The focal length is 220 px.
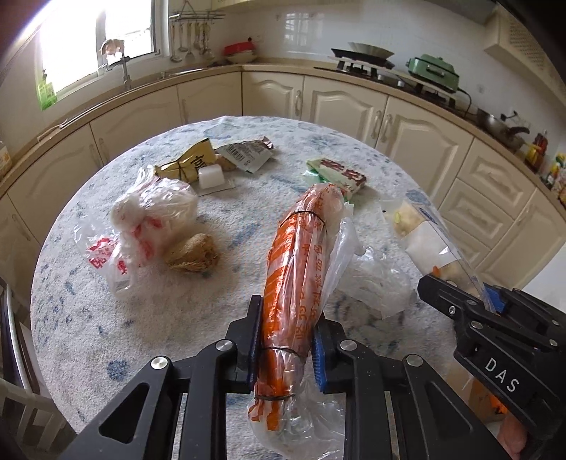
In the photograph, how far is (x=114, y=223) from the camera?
12.6 cm

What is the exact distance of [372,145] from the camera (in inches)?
33.03

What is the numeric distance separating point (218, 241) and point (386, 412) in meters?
0.17

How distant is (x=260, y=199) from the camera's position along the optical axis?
22.4 centimetres

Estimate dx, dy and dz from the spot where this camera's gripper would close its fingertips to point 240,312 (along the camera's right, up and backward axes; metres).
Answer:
(-0.029, -0.010, -0.016)

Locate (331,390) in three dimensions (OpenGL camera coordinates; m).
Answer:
(0.017, -0.050, -0.064)

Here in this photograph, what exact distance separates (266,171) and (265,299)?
19.5 centimetres

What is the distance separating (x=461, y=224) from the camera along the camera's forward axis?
0.78 m

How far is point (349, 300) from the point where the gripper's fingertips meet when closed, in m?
0.06

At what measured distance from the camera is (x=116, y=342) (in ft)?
0.39

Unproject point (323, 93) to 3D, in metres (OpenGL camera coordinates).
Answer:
(0.179, 0.682, -0.787)

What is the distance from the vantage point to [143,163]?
0.27 metres

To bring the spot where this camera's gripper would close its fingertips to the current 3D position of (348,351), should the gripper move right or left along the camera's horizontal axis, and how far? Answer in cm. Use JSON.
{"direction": "right", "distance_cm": 2.5}

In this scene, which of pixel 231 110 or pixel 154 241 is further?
pixel 231 110

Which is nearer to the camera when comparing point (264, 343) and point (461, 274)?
point (264, 343)

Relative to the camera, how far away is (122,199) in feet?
0.42

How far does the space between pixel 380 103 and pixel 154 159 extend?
0.84 meters

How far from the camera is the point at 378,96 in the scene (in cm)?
66.8

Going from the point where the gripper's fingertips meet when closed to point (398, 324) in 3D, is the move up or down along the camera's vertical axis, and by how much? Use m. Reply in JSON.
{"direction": "down", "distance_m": 0.023}

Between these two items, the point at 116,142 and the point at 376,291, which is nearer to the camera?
the point at 376,291

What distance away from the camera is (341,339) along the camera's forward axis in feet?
0.27

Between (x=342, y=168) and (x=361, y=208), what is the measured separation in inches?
2.31

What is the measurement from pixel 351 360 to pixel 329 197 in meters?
0.10

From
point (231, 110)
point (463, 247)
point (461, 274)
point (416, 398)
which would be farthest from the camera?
point (231, 110)

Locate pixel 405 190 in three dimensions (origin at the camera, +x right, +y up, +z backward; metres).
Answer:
(0.163, 0.076, -0.255)

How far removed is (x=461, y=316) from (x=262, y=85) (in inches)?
47.58

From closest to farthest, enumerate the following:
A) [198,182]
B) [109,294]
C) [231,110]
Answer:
[109,294] < [198,182] < [231,110]
